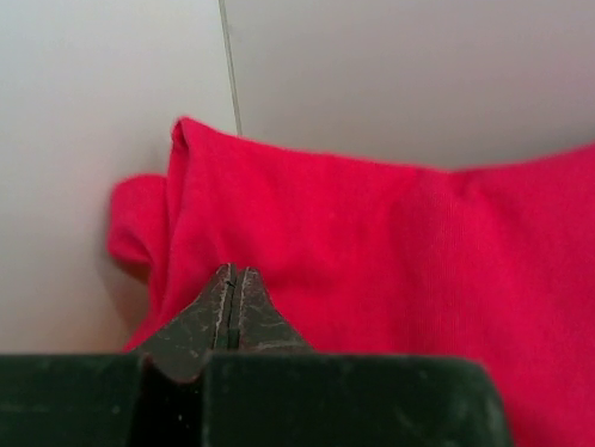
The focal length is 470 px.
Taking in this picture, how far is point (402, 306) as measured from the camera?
15.8 cm

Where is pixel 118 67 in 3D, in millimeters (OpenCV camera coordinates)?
(-61, -53, 154)

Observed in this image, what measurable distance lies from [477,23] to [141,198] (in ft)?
0.46

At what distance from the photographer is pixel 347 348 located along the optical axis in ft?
0.49

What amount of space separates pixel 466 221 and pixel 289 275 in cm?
6.5

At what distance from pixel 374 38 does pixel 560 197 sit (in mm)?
94

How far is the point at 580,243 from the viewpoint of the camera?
165 millimetres

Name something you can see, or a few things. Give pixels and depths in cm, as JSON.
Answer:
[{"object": "red cloth", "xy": [397, 258], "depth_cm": 16.9}]

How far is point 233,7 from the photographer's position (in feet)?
0.66

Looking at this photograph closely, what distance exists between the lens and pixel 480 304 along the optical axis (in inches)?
5.99

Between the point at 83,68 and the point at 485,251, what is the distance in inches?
5.65

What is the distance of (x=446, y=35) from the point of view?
0.19 m

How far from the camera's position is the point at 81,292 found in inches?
6.13

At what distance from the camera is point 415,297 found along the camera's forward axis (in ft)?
0.52

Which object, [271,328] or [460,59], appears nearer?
[271,328]

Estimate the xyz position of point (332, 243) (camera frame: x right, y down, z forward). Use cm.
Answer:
(1.2, 0.7, 17.2)

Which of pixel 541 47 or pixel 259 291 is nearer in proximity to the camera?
pixel 259 291

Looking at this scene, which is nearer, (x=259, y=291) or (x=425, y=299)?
(x=259, y=291)
